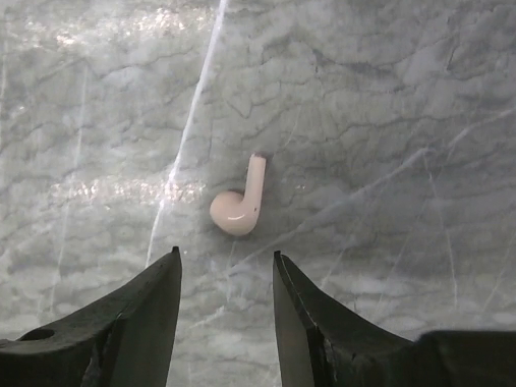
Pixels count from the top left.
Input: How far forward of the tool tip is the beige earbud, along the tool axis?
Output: 2.0 cm
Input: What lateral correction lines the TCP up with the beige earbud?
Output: right 0.3 cm
